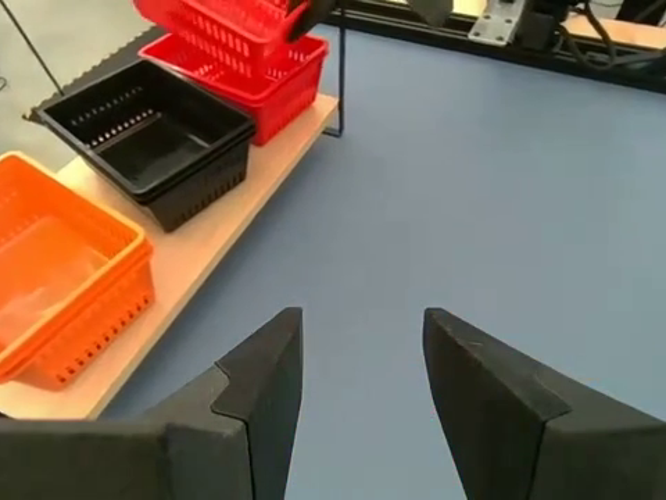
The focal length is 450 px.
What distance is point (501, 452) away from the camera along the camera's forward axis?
70 mm

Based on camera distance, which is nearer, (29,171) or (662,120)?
(29,171)

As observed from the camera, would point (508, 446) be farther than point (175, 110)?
No

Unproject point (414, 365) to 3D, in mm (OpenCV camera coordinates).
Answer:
(62, 89, 347)

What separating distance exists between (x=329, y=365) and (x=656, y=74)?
1.891ft

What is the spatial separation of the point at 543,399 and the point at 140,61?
0.461 metres

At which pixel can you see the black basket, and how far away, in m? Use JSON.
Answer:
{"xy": [154, 139], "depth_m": 0.435}

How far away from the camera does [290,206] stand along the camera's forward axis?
1.500ft

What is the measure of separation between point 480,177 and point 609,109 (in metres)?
0.219

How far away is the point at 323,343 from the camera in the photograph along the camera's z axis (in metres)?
0.360

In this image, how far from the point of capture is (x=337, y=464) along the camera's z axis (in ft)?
0.980

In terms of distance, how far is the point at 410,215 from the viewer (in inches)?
17.60

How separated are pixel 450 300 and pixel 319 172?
200 mm

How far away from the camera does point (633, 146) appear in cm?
51.1

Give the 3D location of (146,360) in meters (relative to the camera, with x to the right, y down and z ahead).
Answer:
(-0.150, 0.088, 0.355)

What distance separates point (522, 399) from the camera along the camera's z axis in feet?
0.208

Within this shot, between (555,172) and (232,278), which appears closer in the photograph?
(232,278)

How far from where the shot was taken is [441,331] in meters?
0.092

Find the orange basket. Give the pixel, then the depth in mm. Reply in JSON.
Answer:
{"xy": [15, 284], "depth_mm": 333}
